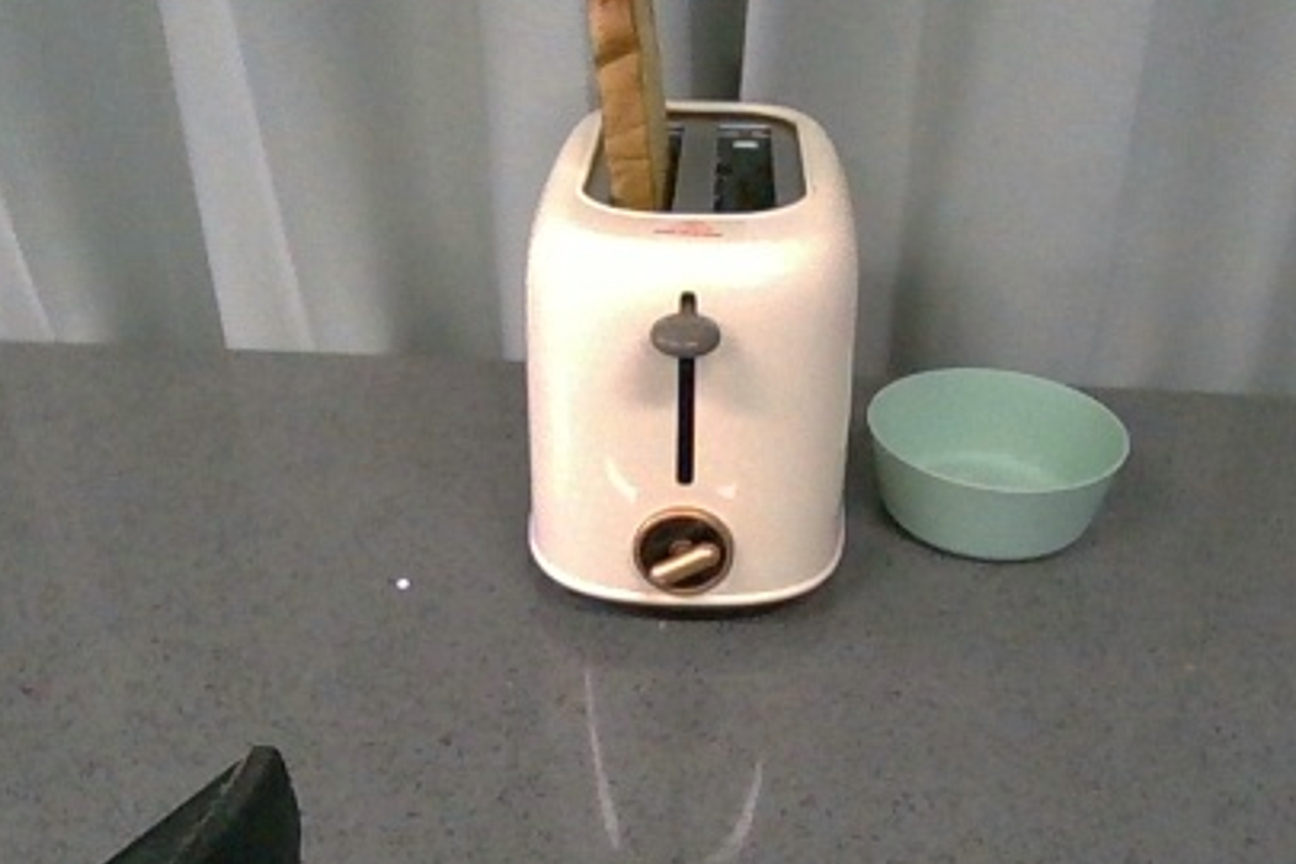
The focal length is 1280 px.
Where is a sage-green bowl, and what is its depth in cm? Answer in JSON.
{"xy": [996, 433], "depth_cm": 65.2}
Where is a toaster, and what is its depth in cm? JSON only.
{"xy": [686, 324], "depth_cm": 44.2}
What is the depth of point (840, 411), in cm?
50.0
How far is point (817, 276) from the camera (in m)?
0.458
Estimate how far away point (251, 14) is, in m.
0.635
